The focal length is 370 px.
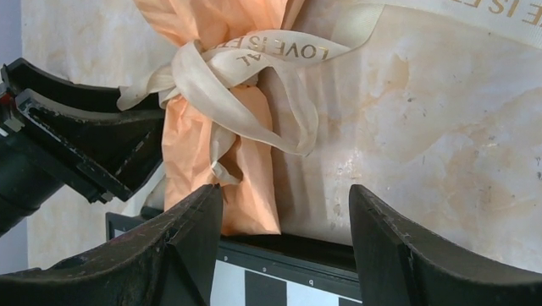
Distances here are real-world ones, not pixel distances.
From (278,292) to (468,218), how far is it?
11.7 centimetres

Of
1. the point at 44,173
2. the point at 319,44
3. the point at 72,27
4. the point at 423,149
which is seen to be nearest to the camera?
the point at 423,149

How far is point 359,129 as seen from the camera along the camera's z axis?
22.4 cm

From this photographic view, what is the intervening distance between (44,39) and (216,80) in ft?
1.634

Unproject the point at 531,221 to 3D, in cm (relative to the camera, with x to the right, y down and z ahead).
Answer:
(12.3, 3.2, 16.5)

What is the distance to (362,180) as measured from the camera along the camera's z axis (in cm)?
22.4

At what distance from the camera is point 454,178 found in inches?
7.38

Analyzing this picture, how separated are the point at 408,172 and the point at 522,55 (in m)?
0.081

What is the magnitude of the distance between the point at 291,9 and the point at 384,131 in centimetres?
9.9

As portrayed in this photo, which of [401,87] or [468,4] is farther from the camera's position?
[401,87]

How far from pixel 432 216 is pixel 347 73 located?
0.326 ft

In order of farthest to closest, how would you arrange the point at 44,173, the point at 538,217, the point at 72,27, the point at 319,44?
the point at 72,27 > the point at 44,173 > the point at 319,44 > the point at 538,217

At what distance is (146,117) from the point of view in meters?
0.278

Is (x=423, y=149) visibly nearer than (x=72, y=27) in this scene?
Yes

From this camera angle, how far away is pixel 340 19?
0.229 m

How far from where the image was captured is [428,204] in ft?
0.648

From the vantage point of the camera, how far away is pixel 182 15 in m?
0.235

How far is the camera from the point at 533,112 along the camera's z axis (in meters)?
0.162

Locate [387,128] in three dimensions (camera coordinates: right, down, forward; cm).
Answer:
(6.9, -1.4, 21.1)

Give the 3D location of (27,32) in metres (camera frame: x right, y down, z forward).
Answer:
(-0.408, -0.203, 0.627)

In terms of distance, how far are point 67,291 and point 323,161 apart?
0.203m

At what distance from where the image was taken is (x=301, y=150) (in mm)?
246

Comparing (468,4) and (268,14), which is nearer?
(468,4)
